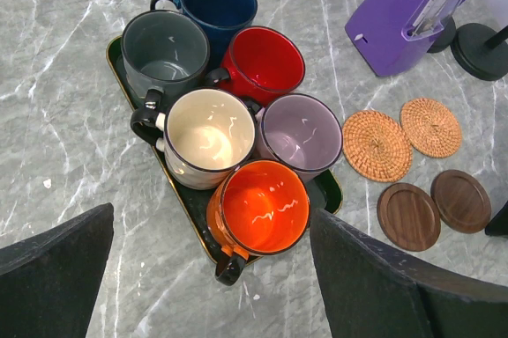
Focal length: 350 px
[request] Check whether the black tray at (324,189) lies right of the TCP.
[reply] Yes
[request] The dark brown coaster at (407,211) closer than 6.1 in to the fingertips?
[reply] No
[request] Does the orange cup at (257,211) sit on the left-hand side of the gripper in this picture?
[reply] No
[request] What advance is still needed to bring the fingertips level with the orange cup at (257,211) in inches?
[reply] Around 5.3 in
